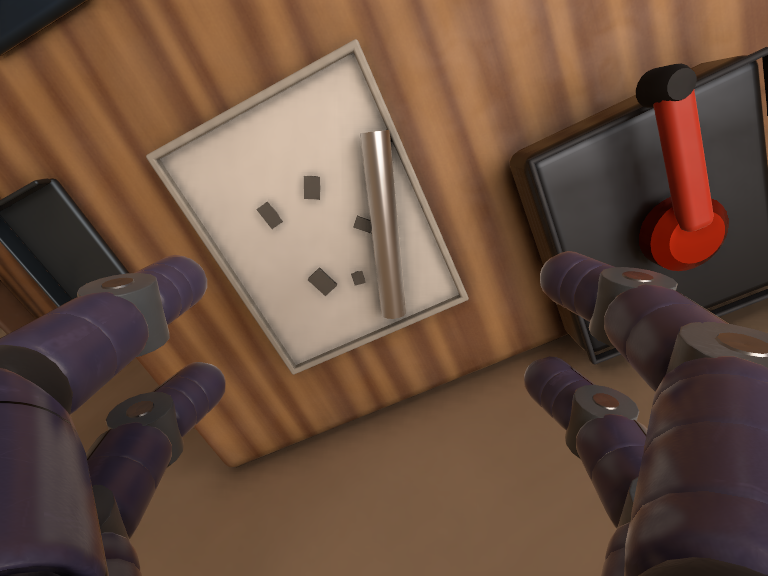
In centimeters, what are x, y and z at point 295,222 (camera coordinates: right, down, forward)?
(-7.3, -5.4, 32.8)

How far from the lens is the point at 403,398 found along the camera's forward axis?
0.409 metres

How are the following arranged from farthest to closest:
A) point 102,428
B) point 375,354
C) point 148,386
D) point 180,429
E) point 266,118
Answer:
point 148,386
point 102,428
point 375,354
point 266,118
point 180,429

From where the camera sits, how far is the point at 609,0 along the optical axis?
0.922 ft

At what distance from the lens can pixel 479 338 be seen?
383 mm

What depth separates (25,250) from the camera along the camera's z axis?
0.328 metres

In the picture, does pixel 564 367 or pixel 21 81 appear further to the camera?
pixel 21 81

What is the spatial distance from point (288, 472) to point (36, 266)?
0.290 metres

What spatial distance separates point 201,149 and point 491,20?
23.5 cm

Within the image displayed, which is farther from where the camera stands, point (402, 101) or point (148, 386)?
point (148, 386)

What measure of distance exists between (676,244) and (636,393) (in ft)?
0.376

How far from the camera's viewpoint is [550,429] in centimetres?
30.6

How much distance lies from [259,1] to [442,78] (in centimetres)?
13.9

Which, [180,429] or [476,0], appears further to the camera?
[476,0]

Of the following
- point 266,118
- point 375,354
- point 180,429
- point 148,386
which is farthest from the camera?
point 148,386

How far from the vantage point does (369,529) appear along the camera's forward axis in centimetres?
30.1

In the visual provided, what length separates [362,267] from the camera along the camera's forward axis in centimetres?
34.4

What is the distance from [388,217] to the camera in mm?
307

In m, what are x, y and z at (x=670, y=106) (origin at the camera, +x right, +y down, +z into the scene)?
(0.163, -0.104, 0.226)

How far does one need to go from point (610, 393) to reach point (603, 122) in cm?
21.4

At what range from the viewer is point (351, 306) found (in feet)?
1.175

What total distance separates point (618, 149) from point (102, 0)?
0.371m

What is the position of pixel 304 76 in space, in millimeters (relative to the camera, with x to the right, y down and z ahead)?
(-57, -150, 281)
